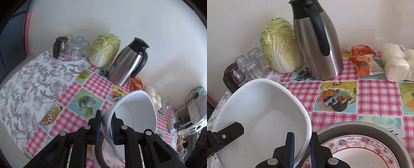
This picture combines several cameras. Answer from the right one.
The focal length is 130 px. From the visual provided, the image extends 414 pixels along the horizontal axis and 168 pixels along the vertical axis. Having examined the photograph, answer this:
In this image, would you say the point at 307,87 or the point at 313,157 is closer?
the point at 313,157

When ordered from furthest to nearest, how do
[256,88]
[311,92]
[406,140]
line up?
[311,92] → [406,140] → [256,88]

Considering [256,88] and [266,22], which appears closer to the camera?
[256,88]

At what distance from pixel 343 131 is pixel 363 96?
14.9cm

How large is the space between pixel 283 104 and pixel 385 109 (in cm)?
27.6

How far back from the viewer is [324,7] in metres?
0.454

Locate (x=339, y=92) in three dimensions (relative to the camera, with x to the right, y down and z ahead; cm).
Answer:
(8.6, 2.4, 38.5)

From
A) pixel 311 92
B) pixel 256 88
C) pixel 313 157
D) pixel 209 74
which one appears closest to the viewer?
pixel 313 157

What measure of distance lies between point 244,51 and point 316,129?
625 mm

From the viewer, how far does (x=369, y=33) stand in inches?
19.10

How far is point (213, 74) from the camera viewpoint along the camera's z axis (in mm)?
936

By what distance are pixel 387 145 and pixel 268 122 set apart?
0.675ft

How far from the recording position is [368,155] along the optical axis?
0.208 meters

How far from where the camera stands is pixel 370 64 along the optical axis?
14.91 inches

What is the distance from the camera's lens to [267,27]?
15.86 inches

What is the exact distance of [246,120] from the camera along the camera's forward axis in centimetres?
15.6

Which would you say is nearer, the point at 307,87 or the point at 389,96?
the point at 389,96

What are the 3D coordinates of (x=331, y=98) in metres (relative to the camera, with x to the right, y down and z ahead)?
(0.060, 0.040, 0.377)

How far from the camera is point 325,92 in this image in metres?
0.403

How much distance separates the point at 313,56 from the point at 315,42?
1.95 inches

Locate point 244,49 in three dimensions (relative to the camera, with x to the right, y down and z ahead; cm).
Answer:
(-37.6, -20.8, 68.6)

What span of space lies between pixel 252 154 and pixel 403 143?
301 mm

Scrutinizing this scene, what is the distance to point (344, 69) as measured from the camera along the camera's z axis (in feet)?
1.507
